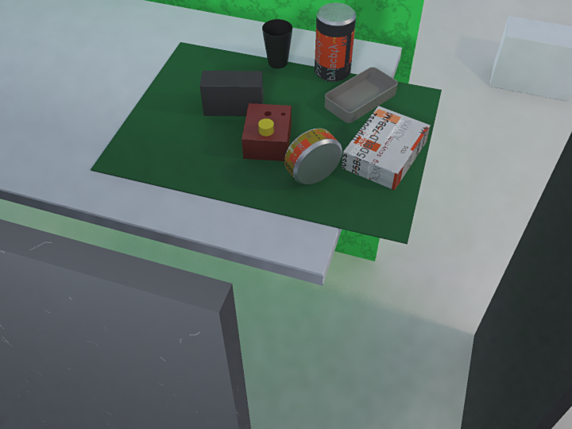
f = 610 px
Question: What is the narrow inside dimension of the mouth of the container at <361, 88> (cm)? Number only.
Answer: 6

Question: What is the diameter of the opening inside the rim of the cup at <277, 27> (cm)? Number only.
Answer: 5

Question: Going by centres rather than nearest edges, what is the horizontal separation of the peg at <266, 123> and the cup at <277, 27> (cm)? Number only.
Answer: 23

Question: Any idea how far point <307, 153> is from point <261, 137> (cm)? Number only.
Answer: 10

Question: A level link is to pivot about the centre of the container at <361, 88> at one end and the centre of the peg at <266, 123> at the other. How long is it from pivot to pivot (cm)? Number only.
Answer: 20

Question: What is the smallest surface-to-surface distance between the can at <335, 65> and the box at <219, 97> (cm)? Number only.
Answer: 11

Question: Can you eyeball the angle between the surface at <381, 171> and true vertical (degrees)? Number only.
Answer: 1

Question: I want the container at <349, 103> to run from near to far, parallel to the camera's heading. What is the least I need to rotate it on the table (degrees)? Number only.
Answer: 49

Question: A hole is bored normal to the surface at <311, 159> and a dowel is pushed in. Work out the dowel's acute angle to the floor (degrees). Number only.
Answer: 0

